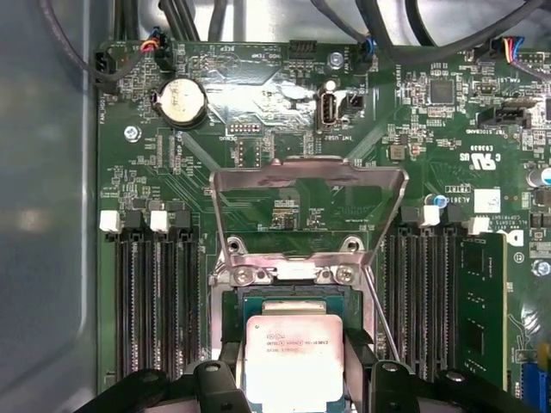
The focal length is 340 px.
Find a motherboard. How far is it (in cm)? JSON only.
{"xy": [444, 141], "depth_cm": 16.4}
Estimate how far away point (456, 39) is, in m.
0.176
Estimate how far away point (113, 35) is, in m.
0.168
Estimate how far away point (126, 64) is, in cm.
14.1
